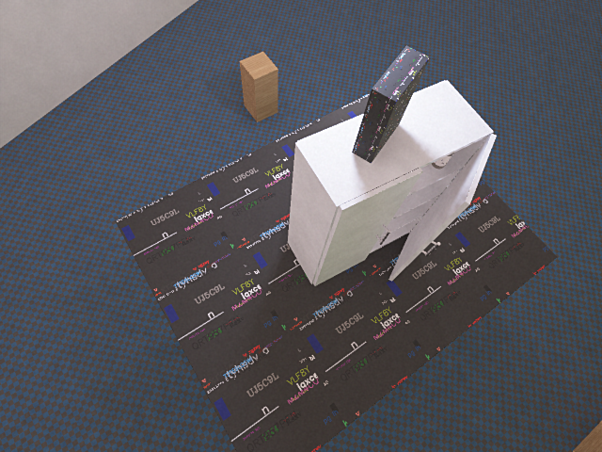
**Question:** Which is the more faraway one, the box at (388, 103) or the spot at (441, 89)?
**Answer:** spot at (441, 89)

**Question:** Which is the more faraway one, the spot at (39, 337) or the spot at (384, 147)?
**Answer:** spot at (39, 337)

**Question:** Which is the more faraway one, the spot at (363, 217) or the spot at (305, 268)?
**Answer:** spot at (305, 268)

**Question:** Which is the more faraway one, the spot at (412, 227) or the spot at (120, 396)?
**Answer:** spot at (120, 396)

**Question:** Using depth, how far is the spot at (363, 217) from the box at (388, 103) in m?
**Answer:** 0.35

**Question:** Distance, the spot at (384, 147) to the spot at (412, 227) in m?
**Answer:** 0.70

